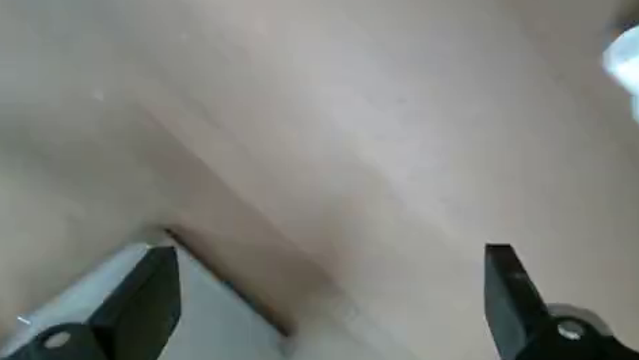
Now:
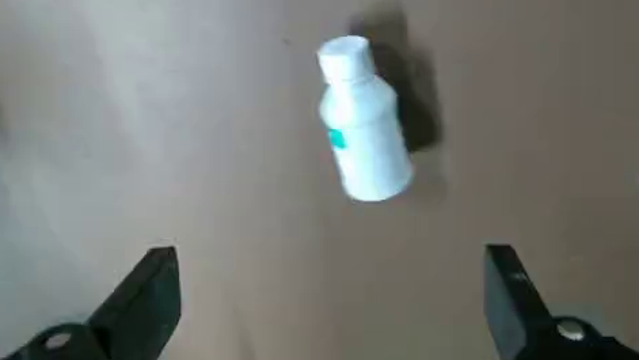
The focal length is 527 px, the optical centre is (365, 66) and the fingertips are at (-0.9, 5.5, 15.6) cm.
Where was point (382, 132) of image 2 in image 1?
out of view
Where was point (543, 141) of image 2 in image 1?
out of view
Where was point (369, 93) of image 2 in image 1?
out of view
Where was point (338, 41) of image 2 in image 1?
[621, 44]
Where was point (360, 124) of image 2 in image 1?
out of view
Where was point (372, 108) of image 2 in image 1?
out of view
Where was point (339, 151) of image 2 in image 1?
out of view
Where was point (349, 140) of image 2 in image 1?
out of view
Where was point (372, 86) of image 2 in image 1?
out of view
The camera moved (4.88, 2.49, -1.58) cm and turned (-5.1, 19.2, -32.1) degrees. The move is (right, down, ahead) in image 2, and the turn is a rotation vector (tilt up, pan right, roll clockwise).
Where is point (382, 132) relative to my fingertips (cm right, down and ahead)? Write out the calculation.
Match in image 1: out of view, so can't triangulate
Depth ≈ 32.1 cm
Right of the camera = (x − centre x) × depth ÷ focal length = (382 − 365) × 32.1 ÷ 527 = 1.0 cm
Down from the camera = (y − centre y) × depth ÷ focal length = (132 − 66) × 32.1 ÷ 527 = 4.0 cm
Offset = (right, down, depth) − fingertips = (1.0, 4.0, 32.1) − (-0.9, 5.5, 15.6) = (1.9, -1.5, 16.5) cm
Between the fingers? no
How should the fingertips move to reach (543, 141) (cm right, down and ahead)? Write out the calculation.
Match in image 1: out of view, so can't triangulate
Depth ≈ 35.8 cm
Right of the camera = (x − centre x) × depth ÷ focal length = (543 − 365) × 35.8 ÷ 527 = 12.1 cm
Down from the camera = (y − centre y) × depth ÷ focal length = (141 − 66) × 35.8 ÷ 527 = 5.1 cm
Offset = (right, down, depth) − fingertips = (12.1, 5.1, 35.8) − (-0.9, 5.5, 15.6) = (13.0, -0.4, 20.2) cm
Between the fingers? no
